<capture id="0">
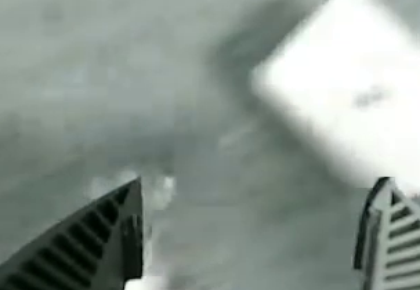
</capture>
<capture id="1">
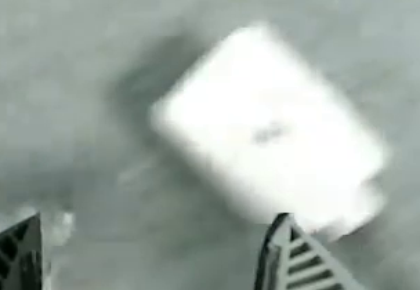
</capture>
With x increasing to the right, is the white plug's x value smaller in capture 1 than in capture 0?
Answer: Yes.
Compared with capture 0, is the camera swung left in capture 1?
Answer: No.
